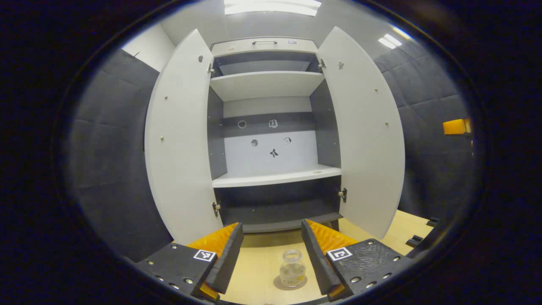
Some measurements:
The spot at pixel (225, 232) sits 110 millimetres from the camera.
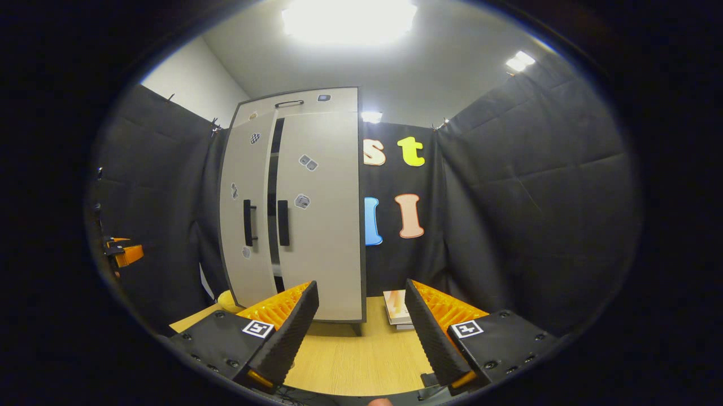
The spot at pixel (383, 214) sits 1099 millimetres from the camera.
